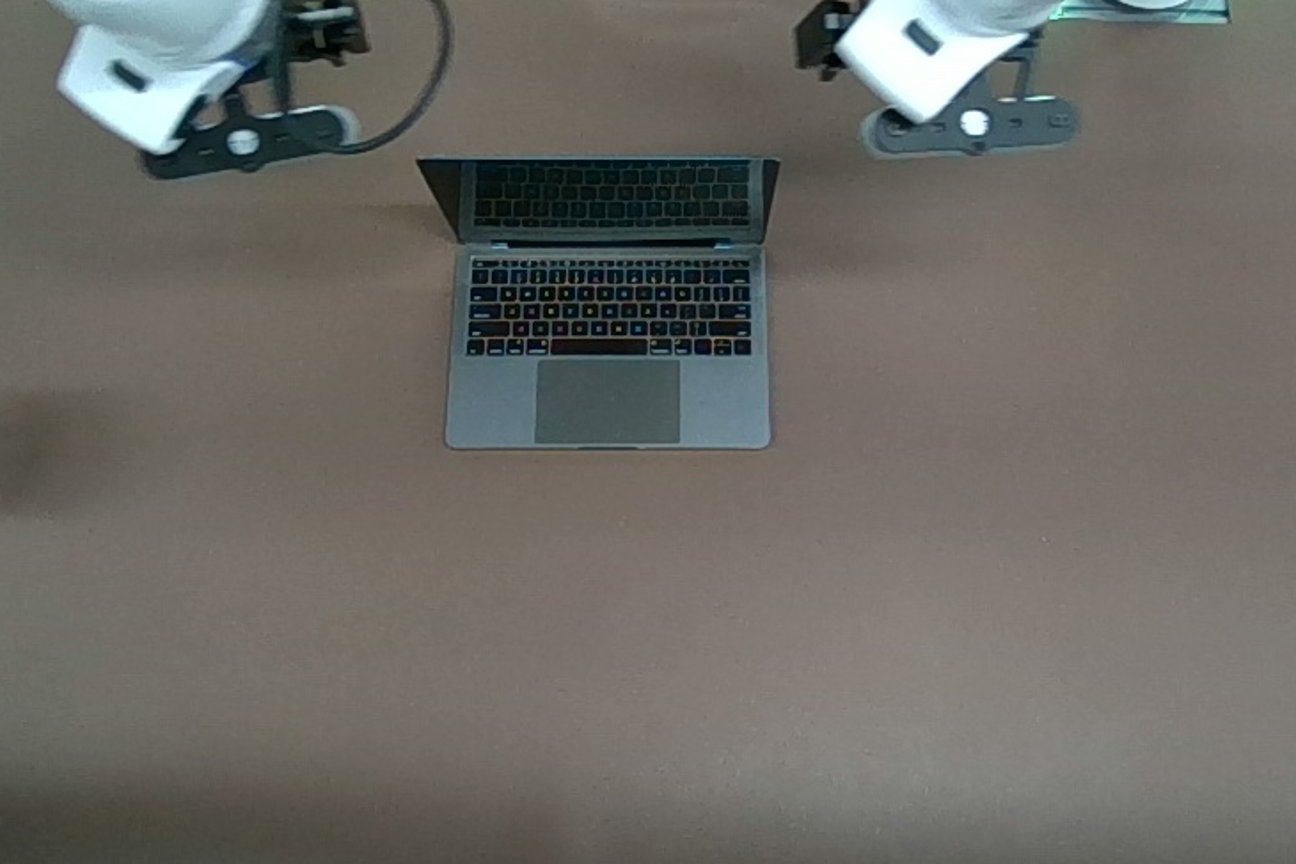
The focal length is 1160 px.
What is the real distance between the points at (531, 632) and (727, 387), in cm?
29.1
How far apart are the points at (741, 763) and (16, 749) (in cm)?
62.7
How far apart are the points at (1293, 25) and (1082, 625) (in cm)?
70.7
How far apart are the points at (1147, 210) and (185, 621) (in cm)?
100.8
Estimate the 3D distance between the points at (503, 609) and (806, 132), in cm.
57.4
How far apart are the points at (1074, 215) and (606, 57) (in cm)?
50.8
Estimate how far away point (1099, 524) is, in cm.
106.8
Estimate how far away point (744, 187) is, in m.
1.151
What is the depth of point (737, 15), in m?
1.234
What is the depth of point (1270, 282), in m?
1.147
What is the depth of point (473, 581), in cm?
105.1
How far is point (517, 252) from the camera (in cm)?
114.7
